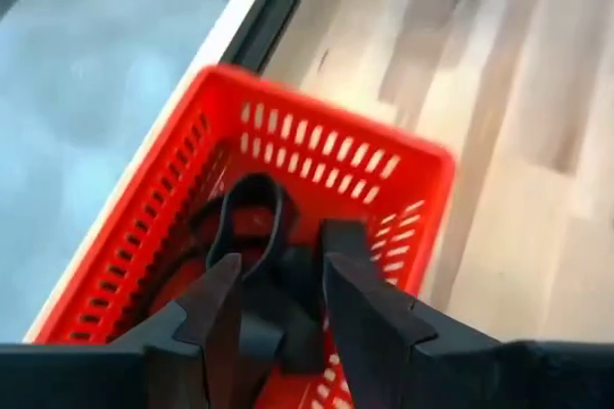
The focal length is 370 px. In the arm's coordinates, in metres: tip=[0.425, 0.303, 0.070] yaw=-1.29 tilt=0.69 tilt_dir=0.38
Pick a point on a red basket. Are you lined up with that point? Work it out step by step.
Red basket: pixel (342, 126)
Going straight down, the gripper lands at: (288, 290)
Gap right in the image ~ 0.024 m
Gap up in the image ~ 0.063 m
Image right, in the arm's axes = (cos(yaw), sin(yaw)) = (cos(-1.29), sin(-1.29)) = (0.277, -0.961)
Image up, in the arm's axes = (-sin(yaw), cos(yaw)) = (0.961, 0.277)
Move = gap right * image right + gap up * image up = 0.024 * (0.277, -0.961) + 0.063 * (0.961, 0.277) = (0.067, -0.006) m
New position = tip + move = (0.425, 0.303) + (0.067, -0.006) = (0.492, 0.297) m
Distance to move = sqrt(0.067**2 + (-0.006)**2) = 0.067 m
Lined up (within 0.02 m)? 0.067 >= 0.02, so no
